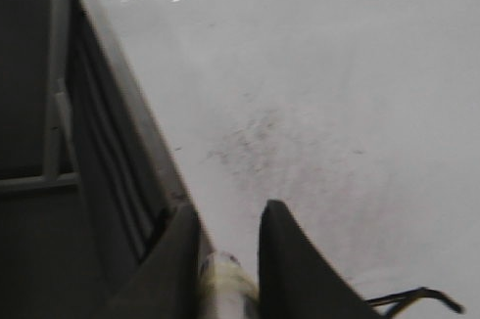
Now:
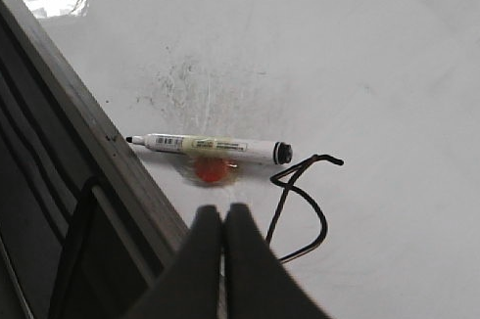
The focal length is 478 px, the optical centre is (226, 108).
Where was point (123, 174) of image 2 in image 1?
hidden
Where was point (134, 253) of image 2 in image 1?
hidden
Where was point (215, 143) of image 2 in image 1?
hidden
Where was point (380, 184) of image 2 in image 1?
out of view
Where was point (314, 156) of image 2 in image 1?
[423, 289]
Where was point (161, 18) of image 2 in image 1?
[244, 53]
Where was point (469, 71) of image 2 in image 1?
out of view
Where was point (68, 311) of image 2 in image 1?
out of view
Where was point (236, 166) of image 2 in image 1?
hidden
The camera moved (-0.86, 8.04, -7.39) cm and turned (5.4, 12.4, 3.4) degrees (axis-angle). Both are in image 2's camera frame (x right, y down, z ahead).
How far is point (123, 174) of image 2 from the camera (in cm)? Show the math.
Match in image 1: hidden, so can't triangulate
Depth ~ 38.4 cm
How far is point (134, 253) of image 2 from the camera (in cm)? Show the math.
Match in image 1: hidden, so can't triangulate
Depth ~ 46.8 cm
